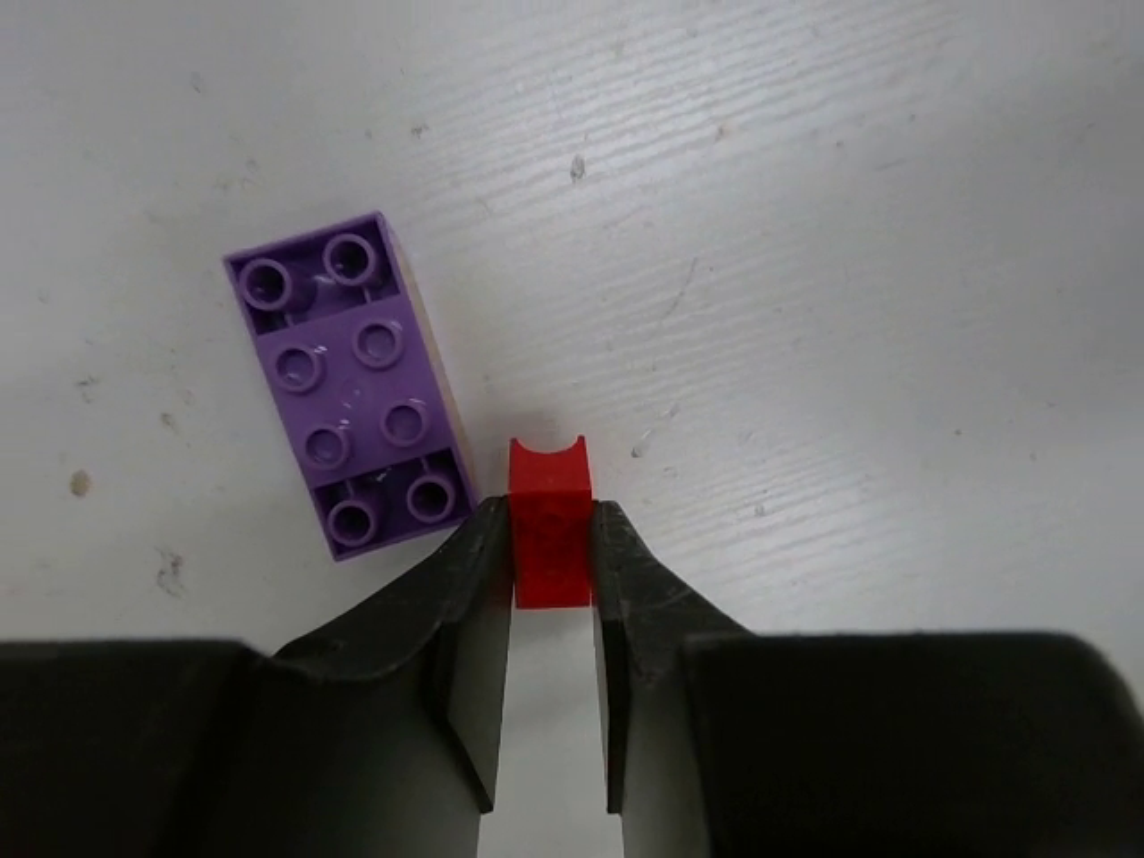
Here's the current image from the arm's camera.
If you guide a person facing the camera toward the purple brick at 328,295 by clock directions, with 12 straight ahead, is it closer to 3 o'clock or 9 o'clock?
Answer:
3 o'clock
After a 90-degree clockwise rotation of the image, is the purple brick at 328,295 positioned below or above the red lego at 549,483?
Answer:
Above
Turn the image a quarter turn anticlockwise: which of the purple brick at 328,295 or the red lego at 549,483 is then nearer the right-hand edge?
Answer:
The red lego
